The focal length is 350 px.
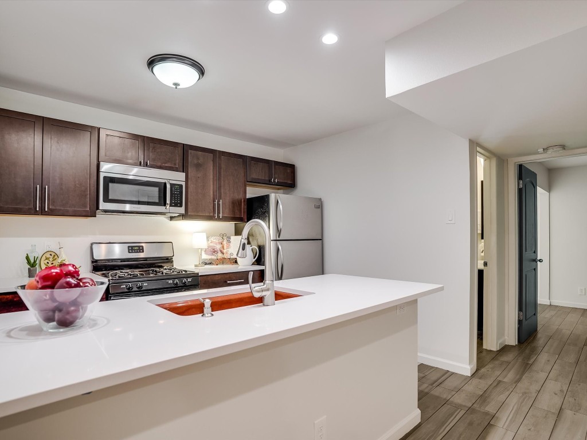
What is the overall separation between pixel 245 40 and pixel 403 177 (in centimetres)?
205

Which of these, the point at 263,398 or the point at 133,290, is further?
the point at 133,290

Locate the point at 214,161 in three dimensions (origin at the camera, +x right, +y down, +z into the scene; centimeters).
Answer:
(-86, -63, 377)

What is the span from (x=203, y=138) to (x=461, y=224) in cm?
287

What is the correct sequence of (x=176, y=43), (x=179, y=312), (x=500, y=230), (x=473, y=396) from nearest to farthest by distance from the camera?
(x=179, y=312) → (x=176, y=43) → (x=473, y=396) → (x=500, y=230)

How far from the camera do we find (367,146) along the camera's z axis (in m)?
3.81

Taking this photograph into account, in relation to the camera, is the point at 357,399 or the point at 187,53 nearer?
the point at 357,399

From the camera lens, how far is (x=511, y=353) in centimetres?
347

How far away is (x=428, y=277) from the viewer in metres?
3.26

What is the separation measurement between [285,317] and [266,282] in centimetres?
33

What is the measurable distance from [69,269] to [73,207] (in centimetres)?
208

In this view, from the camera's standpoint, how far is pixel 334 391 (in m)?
1.66

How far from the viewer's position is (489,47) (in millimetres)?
1676

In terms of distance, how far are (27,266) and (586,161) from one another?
23.2 ft

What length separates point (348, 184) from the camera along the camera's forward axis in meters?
3.99

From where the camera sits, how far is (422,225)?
3.32 metres

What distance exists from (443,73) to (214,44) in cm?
137

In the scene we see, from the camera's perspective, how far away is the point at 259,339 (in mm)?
1130

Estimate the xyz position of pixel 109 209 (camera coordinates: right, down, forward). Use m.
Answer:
(-1.59, -0.09, 3.02)

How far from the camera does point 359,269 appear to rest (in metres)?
3.84

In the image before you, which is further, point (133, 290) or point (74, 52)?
point (133, 290)

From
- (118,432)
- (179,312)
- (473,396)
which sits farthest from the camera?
(473,396)

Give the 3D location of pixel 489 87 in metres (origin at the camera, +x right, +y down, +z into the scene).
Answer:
(1.09, -0.74, 1.94)
